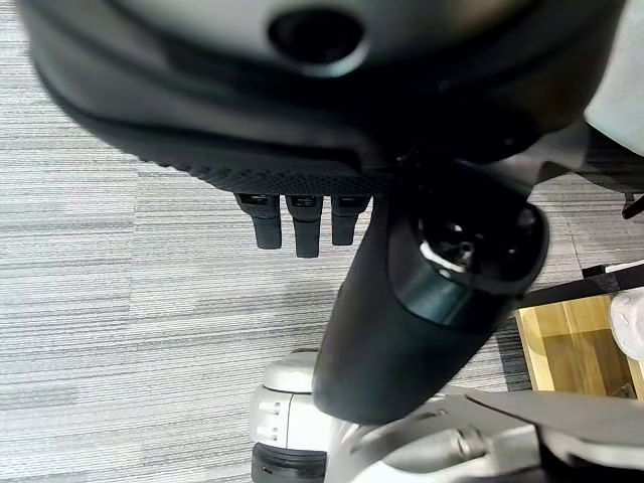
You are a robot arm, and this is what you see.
[INFO] depth of the surface at (x=99, y=202): 55.2 centimetres.
[INFO] the surface at (x=98, y=154) depth estimate: 56.9 centimetres.
[INFO] front-most of the surface at (x=510, y=89), the surface at (x=399, y=351): The surface at (x=510, y=89).
[INFO] more remote of the surface at (x=90, y=301) and the surface at (x=364, y=186): The surface at (x=90, y=301).
[INFO] d(the surface at (x=98, y=154), the surface at (x=90, y=301)): 27.4 centimetres.
[INFO] camera depth of the surface at (x=610, y=71): 51.0 centimetres.
